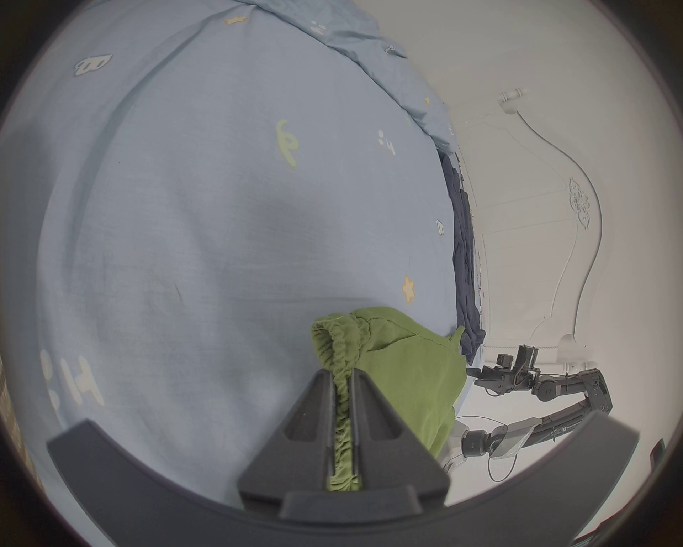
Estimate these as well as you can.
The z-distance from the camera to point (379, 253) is twenty-one centimetres.
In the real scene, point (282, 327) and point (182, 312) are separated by six centimetres, point to point.
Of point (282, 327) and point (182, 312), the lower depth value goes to point (182, 312).
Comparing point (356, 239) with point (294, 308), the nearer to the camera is point (294, 308).
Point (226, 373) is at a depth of nine centimetres.
